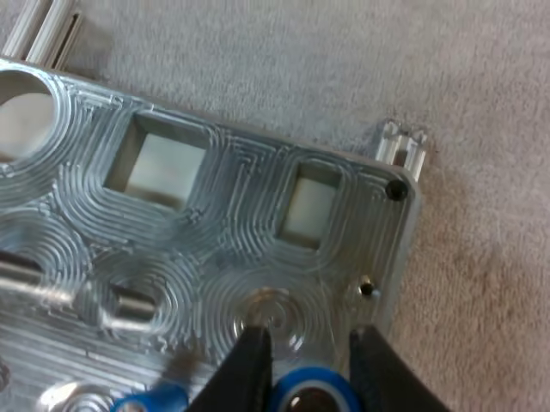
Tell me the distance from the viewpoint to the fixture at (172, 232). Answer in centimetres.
Approx. 24.1 centimeters.

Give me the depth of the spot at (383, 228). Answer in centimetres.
Approx. 24.0 centimeters.

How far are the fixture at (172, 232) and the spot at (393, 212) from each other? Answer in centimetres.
Approx. 10.2 centimeters.

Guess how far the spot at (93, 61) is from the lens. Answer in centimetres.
Approx. 32.6 centimeters.

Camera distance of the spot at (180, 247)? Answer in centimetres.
Approx. 23.9 centimeters.

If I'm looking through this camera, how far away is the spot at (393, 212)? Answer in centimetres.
Approx. 24.1 centimeters.

